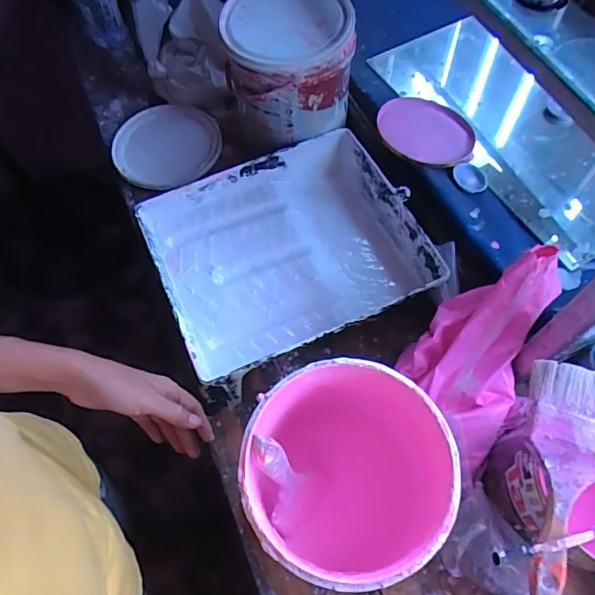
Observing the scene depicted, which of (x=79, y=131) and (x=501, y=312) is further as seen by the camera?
(x=79, y=131)

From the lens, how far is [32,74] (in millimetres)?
1047

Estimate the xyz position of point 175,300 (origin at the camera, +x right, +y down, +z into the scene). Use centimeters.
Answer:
(-15.7, 0.3, 62.0)

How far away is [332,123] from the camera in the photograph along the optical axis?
707 mm

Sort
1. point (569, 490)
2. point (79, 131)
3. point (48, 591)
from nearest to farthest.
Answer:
1. point (48, 591)
2. point (569, 490)
3. point (79, 131)

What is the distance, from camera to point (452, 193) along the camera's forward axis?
0.655 meters

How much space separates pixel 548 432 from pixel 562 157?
0.505 meters

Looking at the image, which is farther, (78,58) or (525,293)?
(78,58)

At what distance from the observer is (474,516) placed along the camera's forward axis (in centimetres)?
50.3

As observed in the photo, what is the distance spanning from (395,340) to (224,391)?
236 millimetres

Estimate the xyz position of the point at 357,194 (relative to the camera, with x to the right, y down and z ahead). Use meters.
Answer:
(0.091, -0.157, 0.733)

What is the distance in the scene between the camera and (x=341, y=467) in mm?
551

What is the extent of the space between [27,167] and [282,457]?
3.806 ft

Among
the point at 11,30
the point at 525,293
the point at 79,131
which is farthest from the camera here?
the point at 79,131

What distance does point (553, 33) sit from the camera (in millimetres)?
428

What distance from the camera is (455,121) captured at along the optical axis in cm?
74.9

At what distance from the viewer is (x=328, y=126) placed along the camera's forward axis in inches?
27.94

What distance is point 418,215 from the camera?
0.673 meters

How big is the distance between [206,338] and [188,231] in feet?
0.545

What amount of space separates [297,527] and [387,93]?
660 millimetres

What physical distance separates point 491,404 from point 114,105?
792 millimetres

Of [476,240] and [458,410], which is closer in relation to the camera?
[458,410]

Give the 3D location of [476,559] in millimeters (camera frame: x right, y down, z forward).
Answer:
(187, 273, 500)
